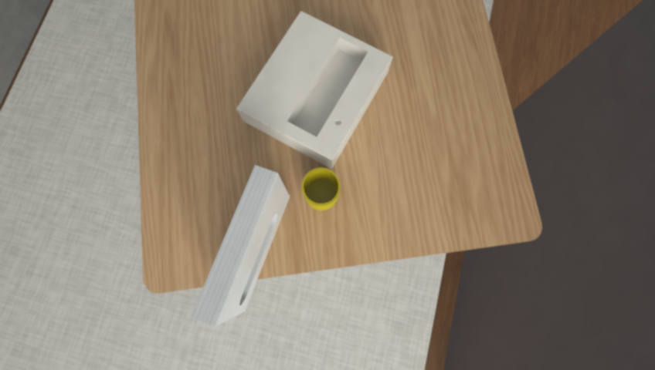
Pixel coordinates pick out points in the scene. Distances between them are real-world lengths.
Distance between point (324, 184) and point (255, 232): 5.1 inches
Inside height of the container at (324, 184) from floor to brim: 1.3 inches
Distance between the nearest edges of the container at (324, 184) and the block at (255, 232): 0.6 inches
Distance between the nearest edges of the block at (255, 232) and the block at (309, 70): 2.0 inches
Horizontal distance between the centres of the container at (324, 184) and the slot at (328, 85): 4.6 inches
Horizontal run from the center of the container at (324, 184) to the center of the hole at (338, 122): 3.0 inches
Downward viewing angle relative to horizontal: 77 degrees
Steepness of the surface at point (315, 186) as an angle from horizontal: 1 degree
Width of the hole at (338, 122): 0.3 inches
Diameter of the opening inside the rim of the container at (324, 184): 1.4 inches
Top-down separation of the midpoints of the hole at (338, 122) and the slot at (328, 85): 1.8 inches
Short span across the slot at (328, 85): 1.5 inches
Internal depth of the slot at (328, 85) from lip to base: 0.9 inches
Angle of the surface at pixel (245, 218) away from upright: 90 degrees
